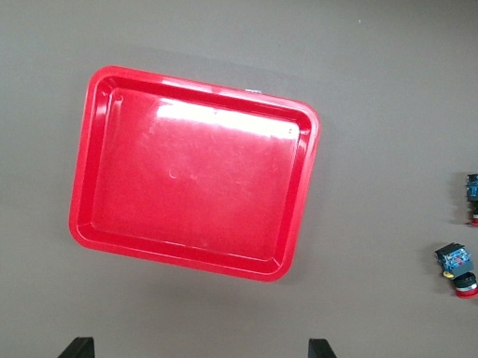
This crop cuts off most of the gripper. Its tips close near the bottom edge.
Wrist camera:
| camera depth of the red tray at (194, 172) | 54 centimeters |
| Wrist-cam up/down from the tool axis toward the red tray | Up |
